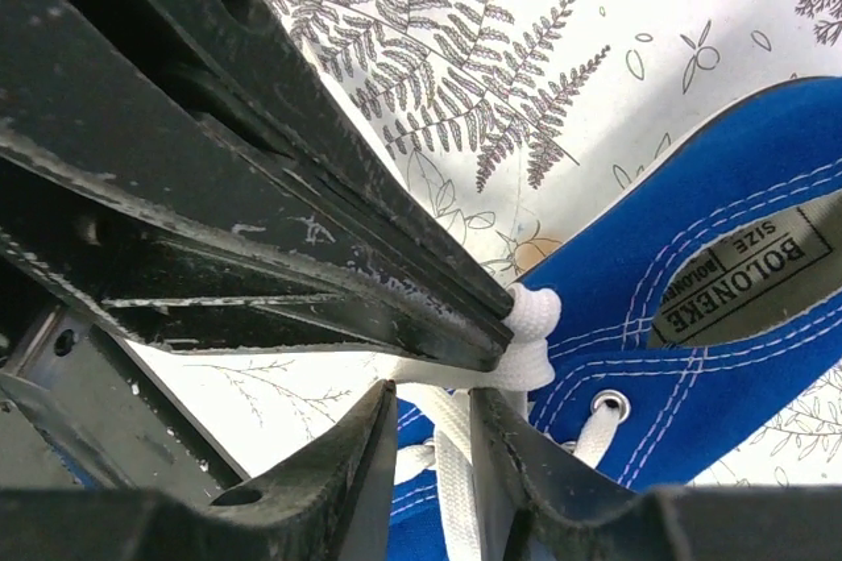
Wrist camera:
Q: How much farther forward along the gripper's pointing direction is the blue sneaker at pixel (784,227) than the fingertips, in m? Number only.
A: 0.039
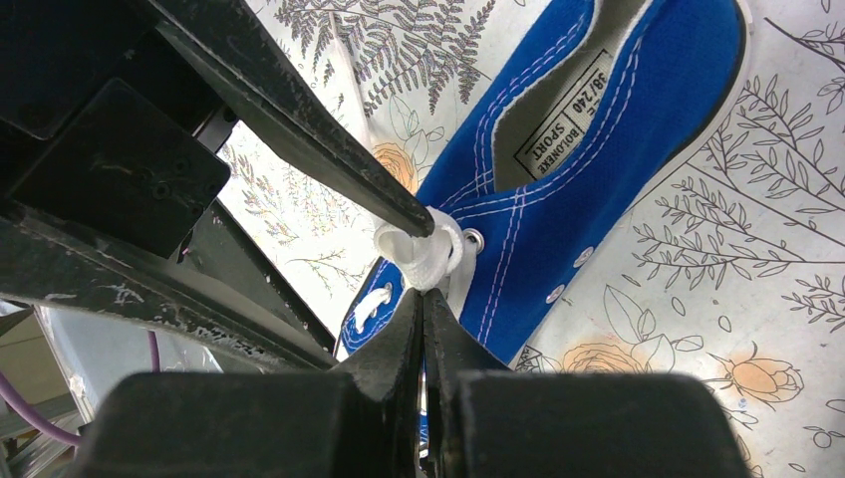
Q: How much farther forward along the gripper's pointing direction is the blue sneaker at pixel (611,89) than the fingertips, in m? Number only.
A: 0.013
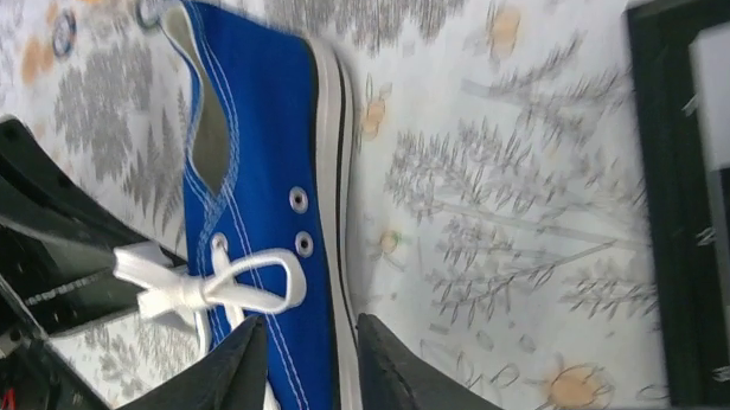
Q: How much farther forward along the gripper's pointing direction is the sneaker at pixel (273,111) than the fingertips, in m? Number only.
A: 0.092
